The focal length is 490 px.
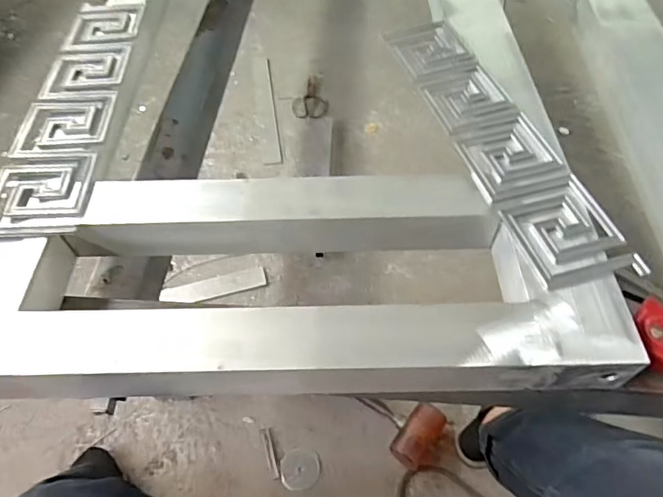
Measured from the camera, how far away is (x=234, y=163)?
4.455 ft

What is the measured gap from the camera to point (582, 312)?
0.504m

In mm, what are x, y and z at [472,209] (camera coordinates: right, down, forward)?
(172, -47, 595)

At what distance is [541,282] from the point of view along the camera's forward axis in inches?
20.62

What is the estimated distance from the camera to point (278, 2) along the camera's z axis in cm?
192.7

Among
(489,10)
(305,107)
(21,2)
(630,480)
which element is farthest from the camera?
(21,2)

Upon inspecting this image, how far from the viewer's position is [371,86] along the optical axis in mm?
1524

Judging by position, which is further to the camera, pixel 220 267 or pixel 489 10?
pixel 220 267

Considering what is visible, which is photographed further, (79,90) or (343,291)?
(343,291)

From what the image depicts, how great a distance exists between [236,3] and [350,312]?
1.027 m

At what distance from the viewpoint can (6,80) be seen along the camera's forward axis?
1640 mm

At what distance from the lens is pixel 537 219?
0.576m

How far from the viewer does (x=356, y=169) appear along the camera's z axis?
4.454 feet

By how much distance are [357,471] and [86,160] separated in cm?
69.3

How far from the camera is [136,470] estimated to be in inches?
35.23

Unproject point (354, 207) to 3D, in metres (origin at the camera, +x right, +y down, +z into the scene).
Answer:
(0.029, -0.050, 0.599)

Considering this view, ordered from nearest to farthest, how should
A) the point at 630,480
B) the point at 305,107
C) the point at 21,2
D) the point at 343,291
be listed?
the point at 630,480 < the point at 343,291 < the point at 305,107 < the point at 21,2

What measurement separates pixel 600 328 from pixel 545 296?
59 mm

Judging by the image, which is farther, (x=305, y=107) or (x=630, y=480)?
(x=305, y=107)

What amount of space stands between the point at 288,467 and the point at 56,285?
529 millimetres

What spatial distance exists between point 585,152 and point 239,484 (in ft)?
4.343

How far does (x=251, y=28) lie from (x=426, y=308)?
1.628 metres

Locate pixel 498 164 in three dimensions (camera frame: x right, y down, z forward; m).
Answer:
(0.216, -0.108, 0.630)
